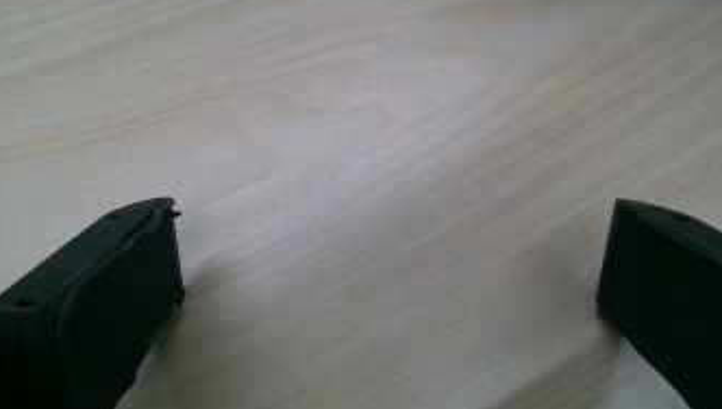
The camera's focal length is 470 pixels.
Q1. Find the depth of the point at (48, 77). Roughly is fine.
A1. The distance from the camera to the point at (48, 77) is 0.12 meters.

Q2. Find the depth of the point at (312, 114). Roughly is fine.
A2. The distance from the camera to the point at (312, 114) is 0.12 meters.

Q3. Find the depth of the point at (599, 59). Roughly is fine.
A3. The distance from the camera to the point at (599, 59) is 0.13 meters.

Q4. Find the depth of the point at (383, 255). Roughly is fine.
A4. The distance from the camera to the point at (383, 255) is 0.10 meters.

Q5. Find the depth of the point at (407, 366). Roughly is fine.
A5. The distance from the camera to the point at (407, 366) is 0.09 meters.

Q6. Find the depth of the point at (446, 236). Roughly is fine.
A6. The distance from the camera to the point at (446, 236) is 0.11 meters.

